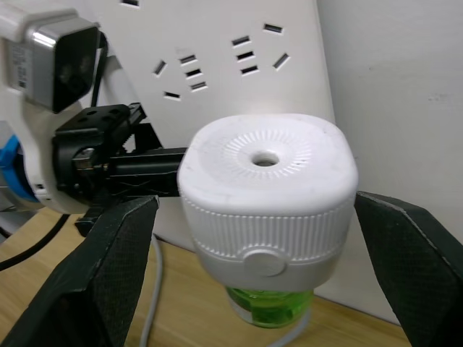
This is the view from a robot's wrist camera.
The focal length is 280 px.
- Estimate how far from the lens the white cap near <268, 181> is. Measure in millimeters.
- 82 mm.
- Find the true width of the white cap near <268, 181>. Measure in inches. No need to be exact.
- Just about 2 in.
